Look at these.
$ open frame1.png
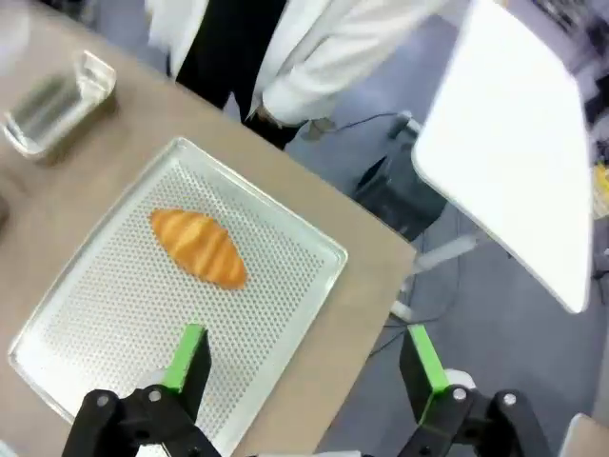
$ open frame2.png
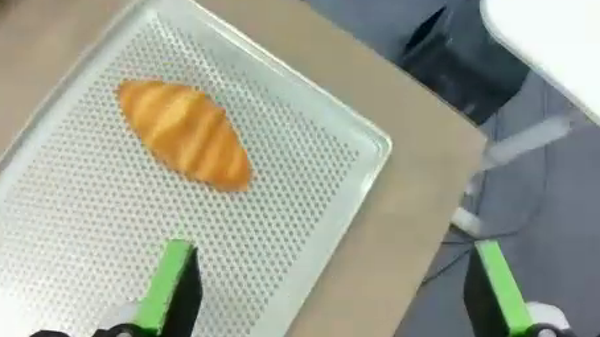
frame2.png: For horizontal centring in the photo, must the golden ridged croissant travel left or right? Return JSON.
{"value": "right"}
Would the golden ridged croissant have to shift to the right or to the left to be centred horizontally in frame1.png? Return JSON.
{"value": "right"}
